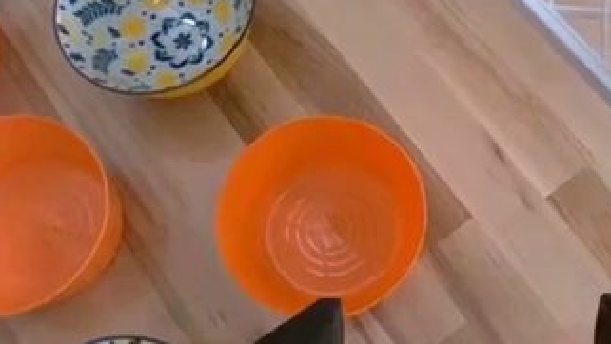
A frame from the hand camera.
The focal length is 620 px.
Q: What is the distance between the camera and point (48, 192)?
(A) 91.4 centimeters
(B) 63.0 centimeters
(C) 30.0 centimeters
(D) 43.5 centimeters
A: (D)
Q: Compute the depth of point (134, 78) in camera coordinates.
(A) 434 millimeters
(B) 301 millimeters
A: (A)
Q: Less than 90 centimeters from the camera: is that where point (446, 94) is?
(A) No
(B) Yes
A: (B)
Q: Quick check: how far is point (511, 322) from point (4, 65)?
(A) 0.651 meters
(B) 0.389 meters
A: (B)
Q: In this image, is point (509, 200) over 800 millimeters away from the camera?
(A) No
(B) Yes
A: (A)
